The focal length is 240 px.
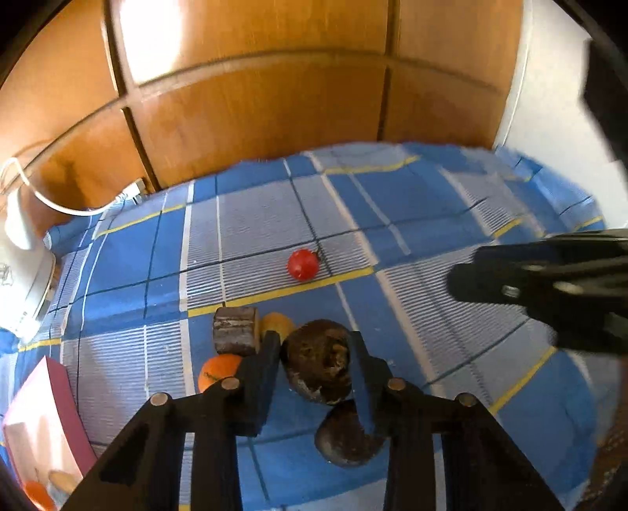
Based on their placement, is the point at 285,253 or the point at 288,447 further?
the point at 285,253

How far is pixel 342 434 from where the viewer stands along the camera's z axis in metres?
0.110

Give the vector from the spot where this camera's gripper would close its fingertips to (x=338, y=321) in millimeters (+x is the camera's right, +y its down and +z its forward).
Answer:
(20, 1, 52)

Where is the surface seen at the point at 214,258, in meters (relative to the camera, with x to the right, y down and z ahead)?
(-0.093, -0.015, 0.217)

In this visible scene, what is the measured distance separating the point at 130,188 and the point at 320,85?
0.315 metres

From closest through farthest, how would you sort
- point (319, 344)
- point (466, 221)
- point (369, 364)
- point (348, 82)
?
1. point (369, 364)
2. point (319, 344)
3. point (466, 221)
4. point (348, 82)

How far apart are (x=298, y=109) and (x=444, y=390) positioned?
14.95 inches

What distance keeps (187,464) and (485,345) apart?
25.0 centimetres

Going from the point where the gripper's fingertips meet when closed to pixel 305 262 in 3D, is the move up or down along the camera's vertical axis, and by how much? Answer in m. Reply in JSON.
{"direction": "up", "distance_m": 0.044}

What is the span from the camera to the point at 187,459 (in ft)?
0.370

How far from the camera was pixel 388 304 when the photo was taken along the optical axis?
0.190 metres

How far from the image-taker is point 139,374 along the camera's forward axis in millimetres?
146

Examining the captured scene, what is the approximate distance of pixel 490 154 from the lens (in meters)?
0.399

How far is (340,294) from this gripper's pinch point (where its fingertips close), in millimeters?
72

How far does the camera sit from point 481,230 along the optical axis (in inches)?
9.56

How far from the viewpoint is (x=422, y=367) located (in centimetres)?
15.8

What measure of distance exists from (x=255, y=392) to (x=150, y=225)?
10.64 inches

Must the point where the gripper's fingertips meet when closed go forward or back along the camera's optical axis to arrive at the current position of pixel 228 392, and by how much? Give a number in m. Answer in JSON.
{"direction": "back", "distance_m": 0.060}

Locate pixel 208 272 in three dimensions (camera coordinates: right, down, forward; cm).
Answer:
(-9.4, -0.1, 20.6)

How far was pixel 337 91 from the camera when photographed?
28.5 centimetres

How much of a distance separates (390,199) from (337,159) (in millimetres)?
107

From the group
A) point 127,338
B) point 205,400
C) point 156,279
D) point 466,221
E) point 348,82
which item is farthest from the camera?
point 348,82

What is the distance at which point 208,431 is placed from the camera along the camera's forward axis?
0.053 m

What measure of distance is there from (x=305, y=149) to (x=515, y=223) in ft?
1.078

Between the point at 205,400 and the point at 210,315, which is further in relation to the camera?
the point at 210,315

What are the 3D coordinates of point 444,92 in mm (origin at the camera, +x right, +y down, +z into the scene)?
(252, -346, 308)

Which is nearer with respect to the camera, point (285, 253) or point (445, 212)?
point (285, 253)
